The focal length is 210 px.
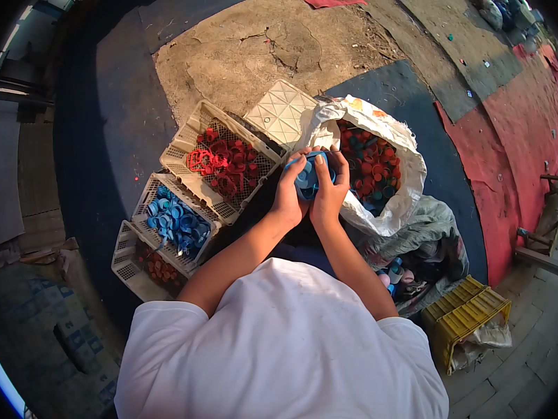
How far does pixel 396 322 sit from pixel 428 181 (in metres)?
1.492

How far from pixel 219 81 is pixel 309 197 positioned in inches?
56.77

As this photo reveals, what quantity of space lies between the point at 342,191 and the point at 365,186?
1.021ft

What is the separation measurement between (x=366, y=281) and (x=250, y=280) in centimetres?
21.9

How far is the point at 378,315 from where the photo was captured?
0.349 metres

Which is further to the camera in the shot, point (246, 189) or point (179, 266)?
point (246, 189)

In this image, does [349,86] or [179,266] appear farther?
[349,86]

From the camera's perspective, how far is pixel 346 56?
130.4cm

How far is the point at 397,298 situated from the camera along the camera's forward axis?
81.8 centimetres

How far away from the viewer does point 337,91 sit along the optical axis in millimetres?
1344

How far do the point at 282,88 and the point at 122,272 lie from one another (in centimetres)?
140.3

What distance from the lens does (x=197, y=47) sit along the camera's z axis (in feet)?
4.431

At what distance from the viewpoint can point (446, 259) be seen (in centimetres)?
67.2

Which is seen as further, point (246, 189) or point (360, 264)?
point (246, 189)

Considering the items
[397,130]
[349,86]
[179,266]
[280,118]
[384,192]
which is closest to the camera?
[397,130]

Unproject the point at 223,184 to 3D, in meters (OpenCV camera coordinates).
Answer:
(-0.262, -0.119, 0.995)

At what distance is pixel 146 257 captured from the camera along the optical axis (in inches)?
40.60

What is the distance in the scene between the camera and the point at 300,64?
135.9 cm

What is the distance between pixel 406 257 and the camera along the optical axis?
0.715m

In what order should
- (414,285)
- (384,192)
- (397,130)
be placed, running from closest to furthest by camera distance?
1. (397,130)
2. (384,192)
3. (414,285)

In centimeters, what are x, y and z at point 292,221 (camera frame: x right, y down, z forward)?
(2.5, 2.4, 40.9)

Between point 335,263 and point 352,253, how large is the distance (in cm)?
3.9

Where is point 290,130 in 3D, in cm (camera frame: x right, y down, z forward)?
(5.9, -42.4, 109.4)
